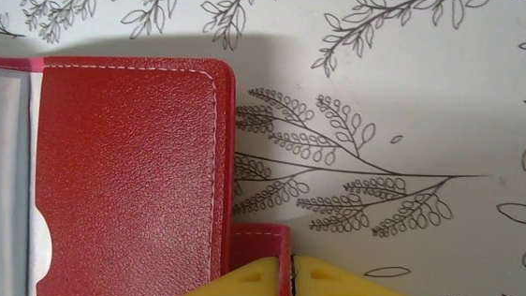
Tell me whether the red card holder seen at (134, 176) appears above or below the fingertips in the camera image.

The red card holder seen at (134, 176) appears above the fingertips in the camera image.

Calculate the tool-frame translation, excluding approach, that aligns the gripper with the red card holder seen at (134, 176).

Move the gripper 4.0cm to the left and 2.2cm up.

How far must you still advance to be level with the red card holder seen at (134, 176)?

1.3cm more.

